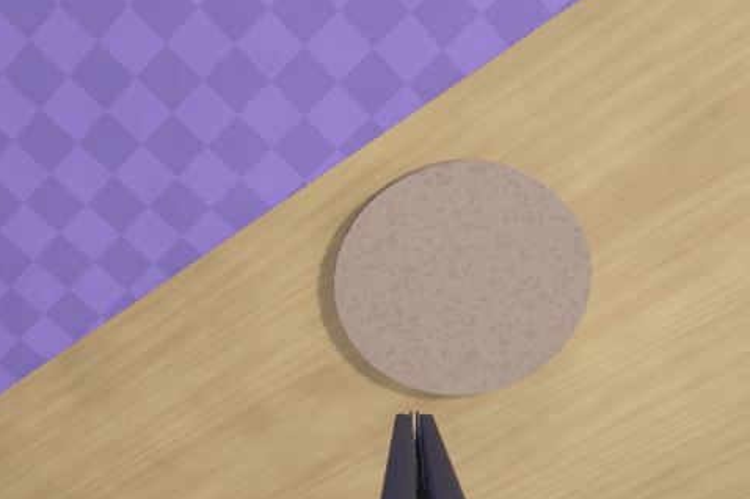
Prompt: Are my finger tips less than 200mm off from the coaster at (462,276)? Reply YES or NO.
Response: YES

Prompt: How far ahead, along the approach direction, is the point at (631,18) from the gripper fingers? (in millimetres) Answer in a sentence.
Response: That'd be 98mm.

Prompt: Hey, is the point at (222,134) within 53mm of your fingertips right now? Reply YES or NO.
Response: NO

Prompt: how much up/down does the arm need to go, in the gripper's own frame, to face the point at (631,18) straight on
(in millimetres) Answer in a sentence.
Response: It's 80mm up.

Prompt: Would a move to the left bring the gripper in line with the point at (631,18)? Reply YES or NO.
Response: NO

